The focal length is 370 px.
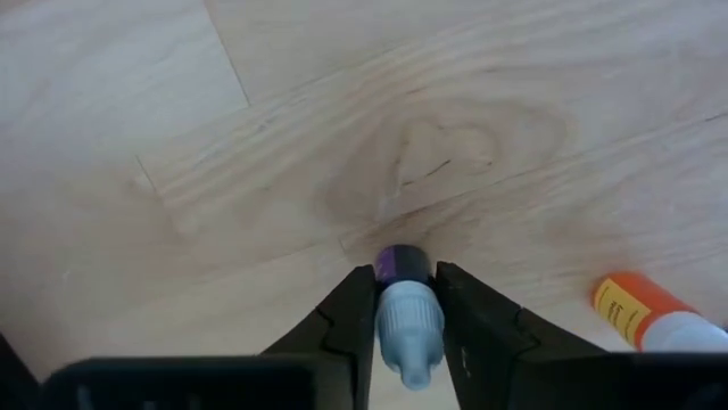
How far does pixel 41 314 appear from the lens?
132mm

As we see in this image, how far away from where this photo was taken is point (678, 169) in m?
0.11

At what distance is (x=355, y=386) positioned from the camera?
62mm

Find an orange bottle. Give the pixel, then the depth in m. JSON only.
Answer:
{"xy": [654, 319], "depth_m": 0.100}

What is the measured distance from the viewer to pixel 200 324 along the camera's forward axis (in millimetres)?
132

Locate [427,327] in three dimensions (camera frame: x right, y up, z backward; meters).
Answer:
(0.013, -0.026, -0.082)

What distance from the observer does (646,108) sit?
0.355ft

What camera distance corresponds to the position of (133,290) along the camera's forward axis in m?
0.13

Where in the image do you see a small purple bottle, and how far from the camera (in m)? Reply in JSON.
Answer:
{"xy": [406, 308], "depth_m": 0.085}

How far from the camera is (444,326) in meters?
0.09

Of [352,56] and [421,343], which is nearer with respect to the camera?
[421,343]

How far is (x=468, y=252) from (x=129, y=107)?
0.12m

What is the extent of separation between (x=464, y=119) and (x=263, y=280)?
0.09 m

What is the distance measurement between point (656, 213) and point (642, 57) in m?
0.05

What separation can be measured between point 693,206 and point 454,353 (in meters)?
0.10

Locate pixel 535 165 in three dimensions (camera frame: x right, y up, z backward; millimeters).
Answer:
(52, 13, -114)

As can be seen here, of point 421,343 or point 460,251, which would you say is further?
point 460,251

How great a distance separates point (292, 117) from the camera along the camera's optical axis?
0.11m
